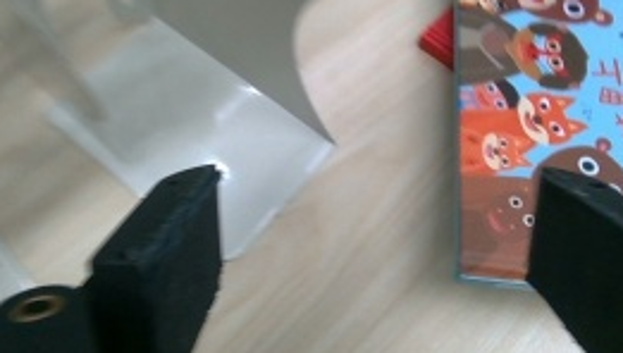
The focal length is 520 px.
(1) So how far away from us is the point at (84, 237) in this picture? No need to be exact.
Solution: 10 inches
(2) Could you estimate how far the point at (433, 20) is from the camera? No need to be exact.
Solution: 12 inches
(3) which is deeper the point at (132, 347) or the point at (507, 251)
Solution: the point at (507, 251)
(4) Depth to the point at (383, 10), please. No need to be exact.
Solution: 12 inches
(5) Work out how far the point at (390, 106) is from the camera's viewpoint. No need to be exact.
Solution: 11 inches
